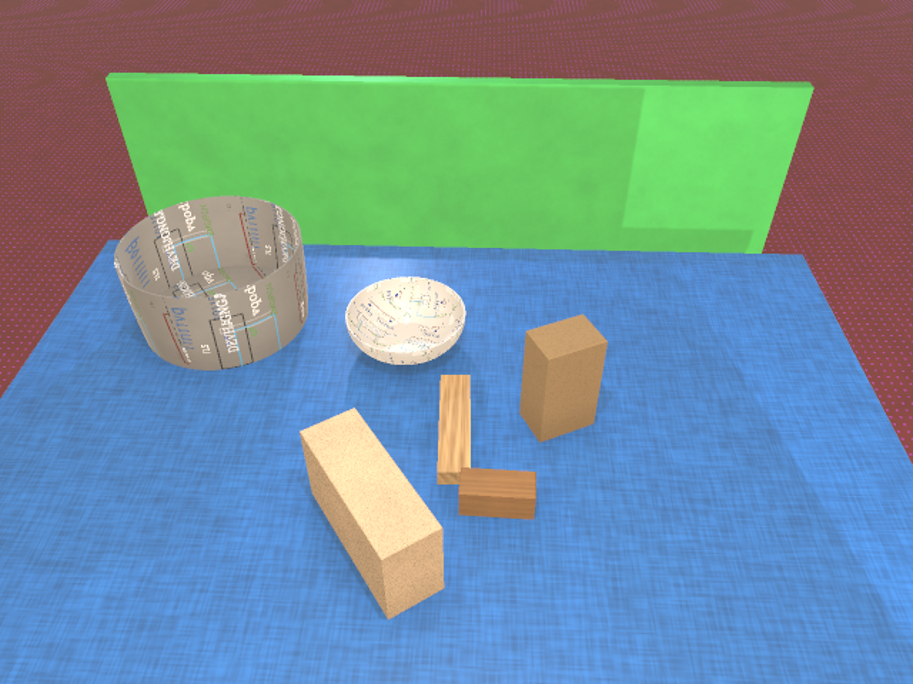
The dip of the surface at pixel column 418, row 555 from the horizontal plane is 90 degrees.
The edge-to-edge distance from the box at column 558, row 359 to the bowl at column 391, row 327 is 10 centimeters.
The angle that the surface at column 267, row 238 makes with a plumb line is 3 degrees.
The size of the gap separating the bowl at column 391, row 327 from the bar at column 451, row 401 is 2 centimeters.
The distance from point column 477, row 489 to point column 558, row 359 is 15 centimeters.
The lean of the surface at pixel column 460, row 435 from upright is 90 degrees.
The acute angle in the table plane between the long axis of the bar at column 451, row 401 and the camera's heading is 1 degree.
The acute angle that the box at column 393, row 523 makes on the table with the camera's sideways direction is 58 degrees.
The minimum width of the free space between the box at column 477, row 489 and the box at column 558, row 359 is 7 centimeters.
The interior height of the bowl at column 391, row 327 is 5 centimeters.
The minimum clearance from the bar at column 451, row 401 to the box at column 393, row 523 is 6 centimeters.
